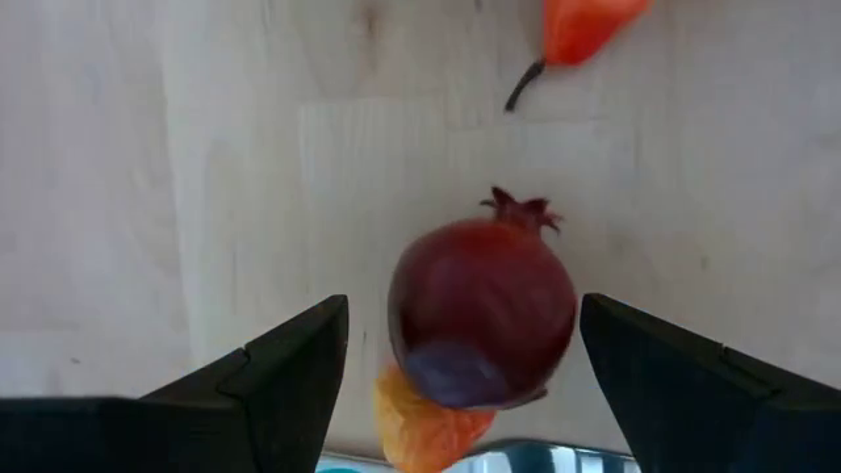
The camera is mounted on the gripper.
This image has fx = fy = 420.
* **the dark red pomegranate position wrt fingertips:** right by 2 millimetres, up by 13 millimetres and back by 18 millimetres
